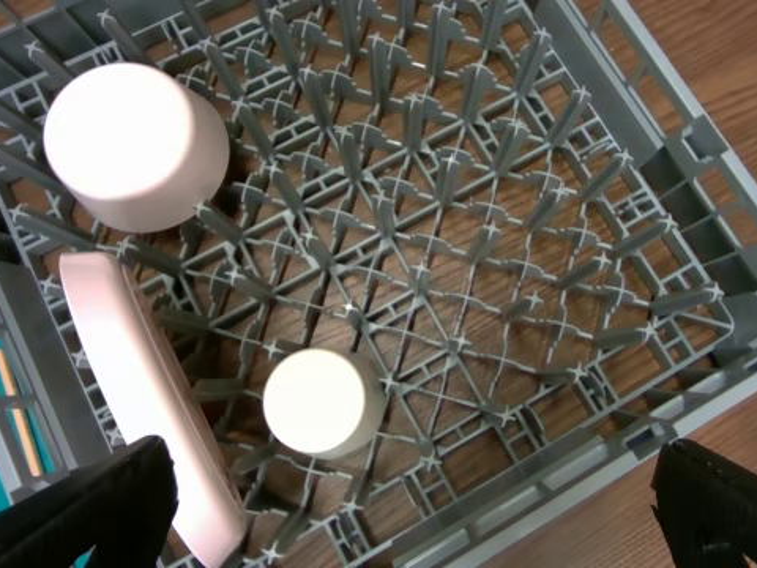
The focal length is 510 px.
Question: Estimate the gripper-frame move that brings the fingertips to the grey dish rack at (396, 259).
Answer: 17 mm left; 83 mm down; 308 mm forward

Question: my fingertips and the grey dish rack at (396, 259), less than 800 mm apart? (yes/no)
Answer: Yes

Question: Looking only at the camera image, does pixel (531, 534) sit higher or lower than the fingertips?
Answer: Lower

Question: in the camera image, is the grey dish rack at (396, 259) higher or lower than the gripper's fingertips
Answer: Higher

